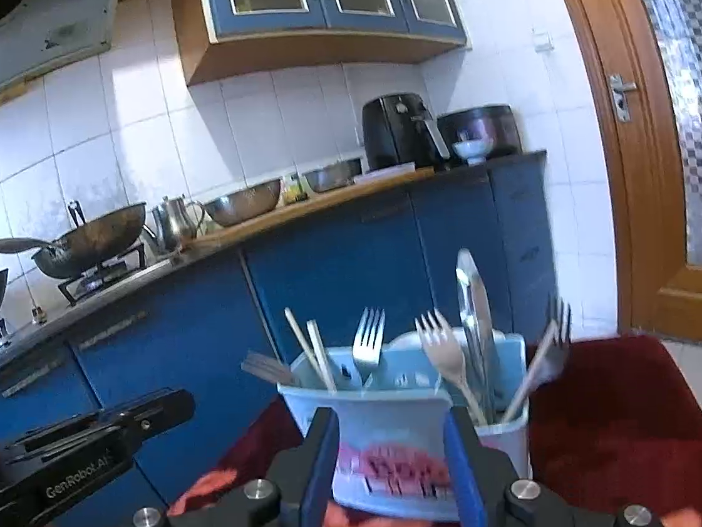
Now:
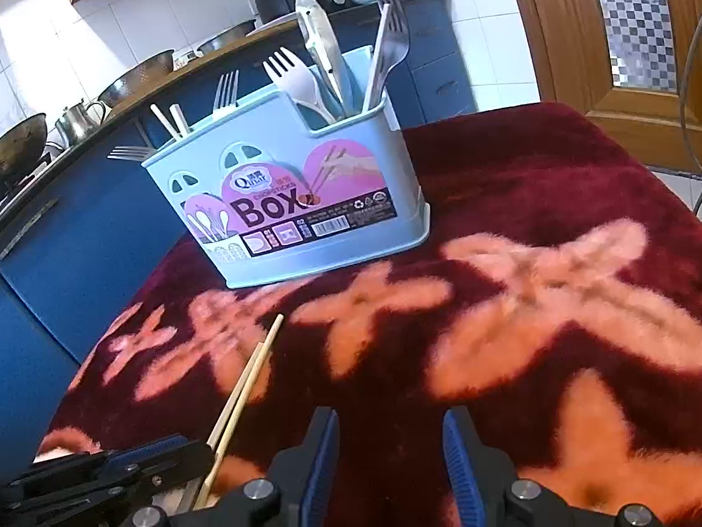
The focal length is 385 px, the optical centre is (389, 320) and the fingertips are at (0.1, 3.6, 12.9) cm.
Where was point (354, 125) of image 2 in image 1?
[501, 435]
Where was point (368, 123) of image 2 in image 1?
[513, 434]
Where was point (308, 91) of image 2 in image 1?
[455, 365]
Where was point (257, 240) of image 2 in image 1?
[380, 483]
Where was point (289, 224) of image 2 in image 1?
[415, 482]
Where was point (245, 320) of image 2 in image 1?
out of view
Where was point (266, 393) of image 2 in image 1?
out of view
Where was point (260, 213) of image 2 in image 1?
[391, 470]
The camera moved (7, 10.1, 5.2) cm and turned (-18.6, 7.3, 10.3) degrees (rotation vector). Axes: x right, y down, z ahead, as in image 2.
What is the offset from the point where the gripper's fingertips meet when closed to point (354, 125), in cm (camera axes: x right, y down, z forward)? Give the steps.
Match in image 1: (501, 435)
Lens distortion: too large to triangulate
Depth ~ 21.4 cm
Right of the camera ~ -2.1 cm
Down from the camera ~ -11.9 cm
From the fingertips = (right, down, depth) - fingertips = (-2.1, -11.9, 21.4) - (0.1, 3.6, 12.9) = (-2.2, -15.5, 8.5) cm
Between the fingers? no
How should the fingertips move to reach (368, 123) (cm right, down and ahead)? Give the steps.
Match in image 1: (513, 434)
Lens distortion: too large to triangulate
Depth ~ 21.5 cm
Right of the camera ~ -1.3 cm
Down from the camera ~ -12.2 cm
From the fingertips = (right, down, depth) - fingertips = (-1.3, -12.2, 21.5) - (0.1, 3.6, 12.9) = (-1.4, -15.8, 8.6) cm
Between the fingers? no
